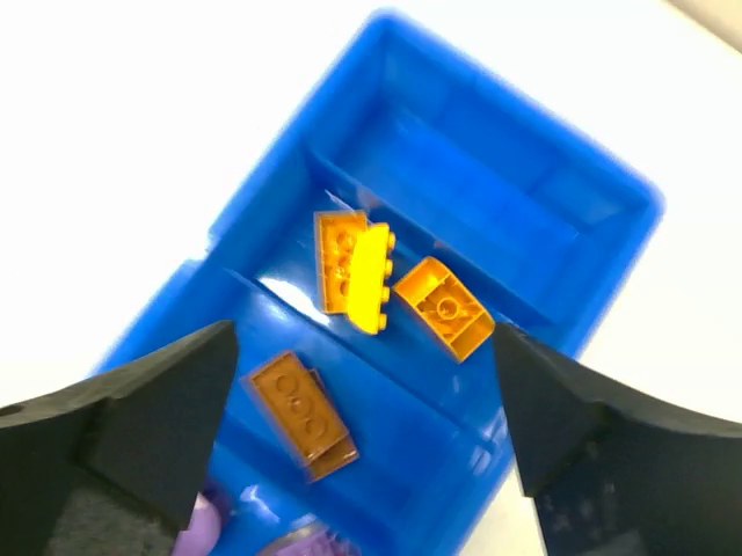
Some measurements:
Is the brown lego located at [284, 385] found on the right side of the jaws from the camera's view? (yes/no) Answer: No.
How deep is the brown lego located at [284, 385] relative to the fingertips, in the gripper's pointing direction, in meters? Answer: 0.046 metres.
